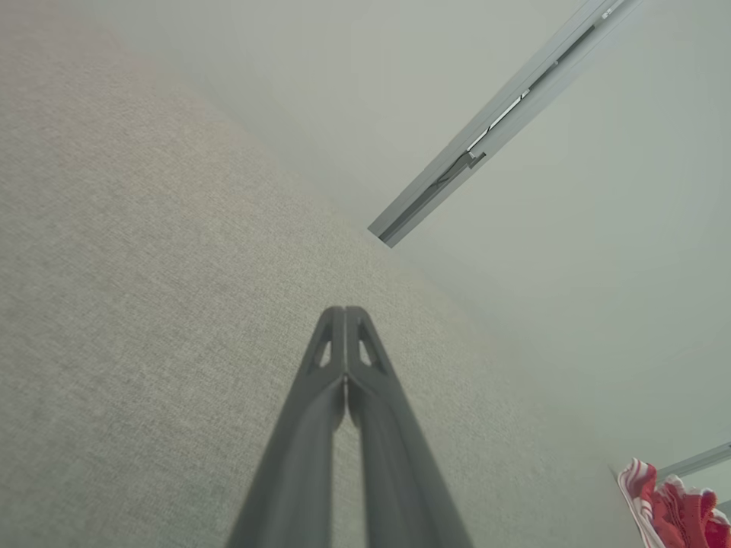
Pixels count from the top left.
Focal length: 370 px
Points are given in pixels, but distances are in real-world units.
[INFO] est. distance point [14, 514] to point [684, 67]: 0.87 m
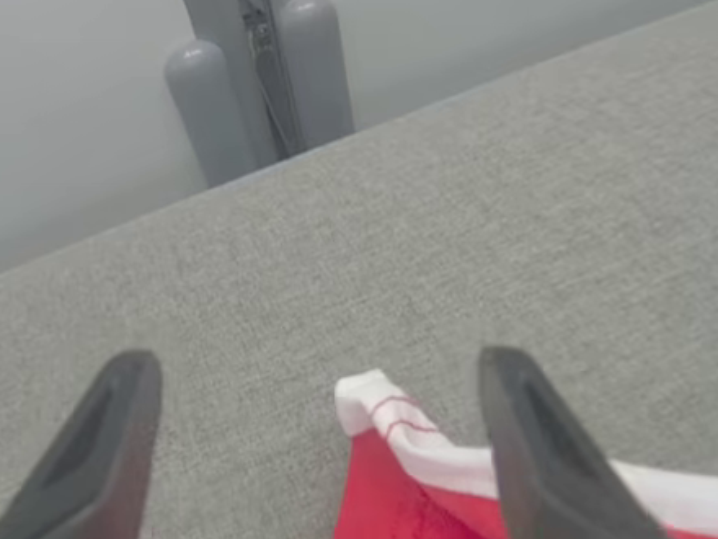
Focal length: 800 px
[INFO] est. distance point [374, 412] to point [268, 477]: 0.03 m
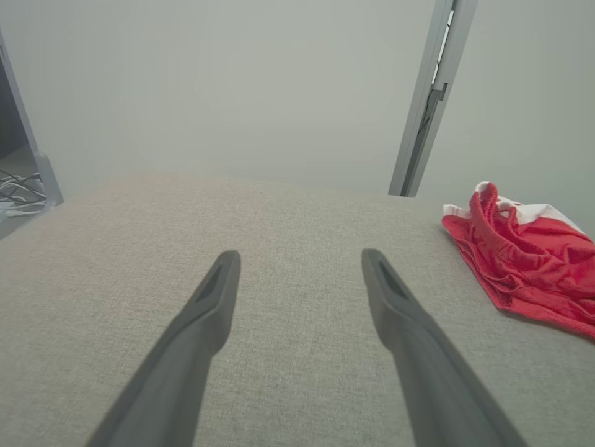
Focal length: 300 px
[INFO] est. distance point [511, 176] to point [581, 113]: 0.18 m
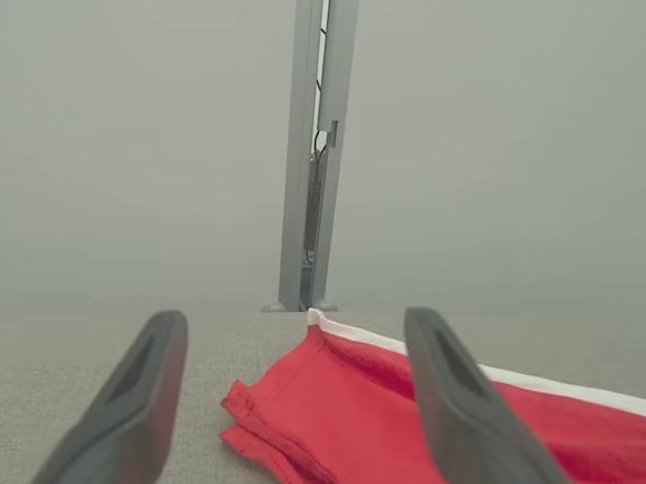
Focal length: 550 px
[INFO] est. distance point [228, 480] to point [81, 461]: 0.23 m
